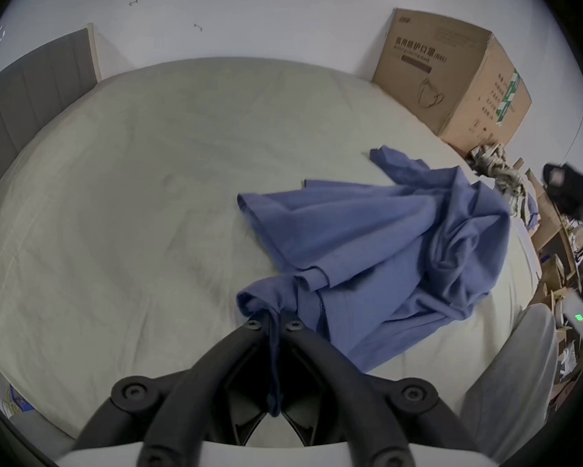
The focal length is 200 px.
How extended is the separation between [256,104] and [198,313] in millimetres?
366

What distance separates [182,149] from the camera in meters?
0.221

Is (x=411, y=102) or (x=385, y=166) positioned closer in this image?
(x=385, y=166)

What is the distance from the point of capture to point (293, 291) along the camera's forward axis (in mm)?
133

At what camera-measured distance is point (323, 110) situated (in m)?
0.361

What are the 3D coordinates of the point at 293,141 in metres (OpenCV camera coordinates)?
(0.004, -0.137, 0.271)

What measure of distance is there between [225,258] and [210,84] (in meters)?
0.470

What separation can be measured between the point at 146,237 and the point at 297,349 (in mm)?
168

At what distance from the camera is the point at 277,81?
0.436 metres

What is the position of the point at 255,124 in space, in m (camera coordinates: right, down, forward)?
(-0.056, -0.175, 0.279)

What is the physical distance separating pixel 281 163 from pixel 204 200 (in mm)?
107

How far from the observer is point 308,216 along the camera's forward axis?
0.574 ft

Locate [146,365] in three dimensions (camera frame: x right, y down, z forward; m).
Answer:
(-0.108, 0.104, 0.100)

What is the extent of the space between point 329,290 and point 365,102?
1.932ft

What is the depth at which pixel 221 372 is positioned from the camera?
56 mm

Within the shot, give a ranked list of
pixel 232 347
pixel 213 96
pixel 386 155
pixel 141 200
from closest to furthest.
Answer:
pixel 232 347 < pixel 141 200 < pixel 386 155 < pixel 213 96

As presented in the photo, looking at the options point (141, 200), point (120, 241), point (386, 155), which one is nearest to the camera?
point (120, 241)

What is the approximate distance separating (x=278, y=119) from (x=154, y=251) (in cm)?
28.1

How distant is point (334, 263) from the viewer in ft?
0.478

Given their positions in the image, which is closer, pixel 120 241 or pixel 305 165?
pixel 120 241

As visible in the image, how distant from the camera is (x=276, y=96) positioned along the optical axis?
364mm

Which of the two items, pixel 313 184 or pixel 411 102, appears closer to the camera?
pixel 313 184

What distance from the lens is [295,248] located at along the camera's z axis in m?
0.167
